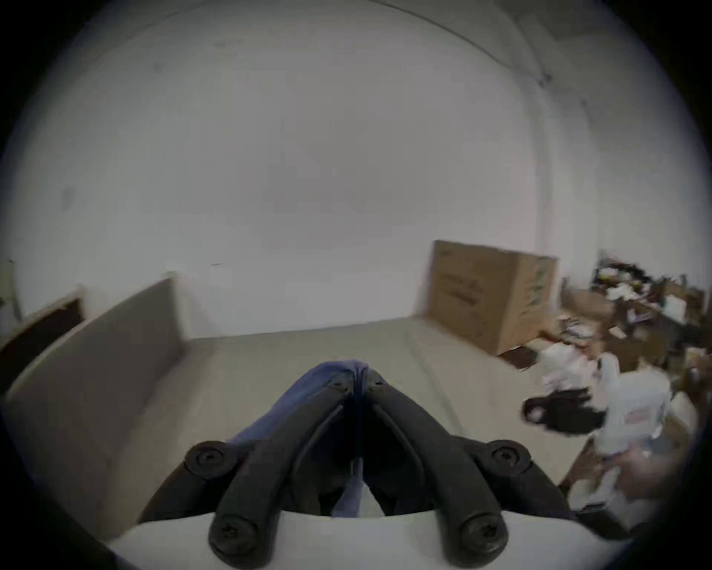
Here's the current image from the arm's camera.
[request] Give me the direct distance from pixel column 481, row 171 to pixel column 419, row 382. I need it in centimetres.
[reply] 152.4 cm
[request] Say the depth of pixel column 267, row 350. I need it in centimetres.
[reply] 93.0 cm
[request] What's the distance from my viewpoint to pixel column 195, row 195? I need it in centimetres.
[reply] 78.8 cm
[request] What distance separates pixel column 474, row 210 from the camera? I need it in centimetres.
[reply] 133.3 cm
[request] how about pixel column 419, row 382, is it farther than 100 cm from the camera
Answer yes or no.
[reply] no
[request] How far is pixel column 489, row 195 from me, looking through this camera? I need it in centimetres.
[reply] 133.8 cm
